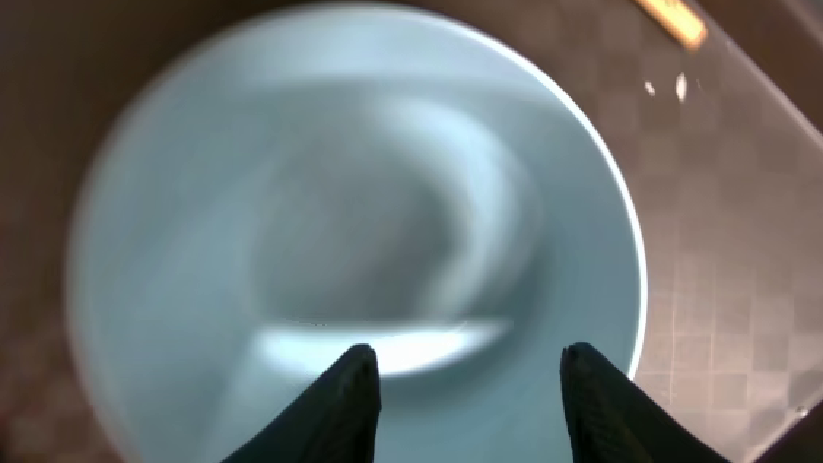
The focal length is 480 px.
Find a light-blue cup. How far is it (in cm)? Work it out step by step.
Position in the image: (355, 187)
Edge pixels: (73, 232), (638, 232)
Size in the image = 638 - 73 = 565 px
True size ≈ 17.4 cm
Depth = focal length × true size / size in the image = 480 × 17.4 / 565 = 14.8 cm
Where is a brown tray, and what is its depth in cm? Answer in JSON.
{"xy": [763, 332], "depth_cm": 14.7}
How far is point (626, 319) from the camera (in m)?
0.145
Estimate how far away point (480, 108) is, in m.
0.136
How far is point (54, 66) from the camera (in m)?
0.142
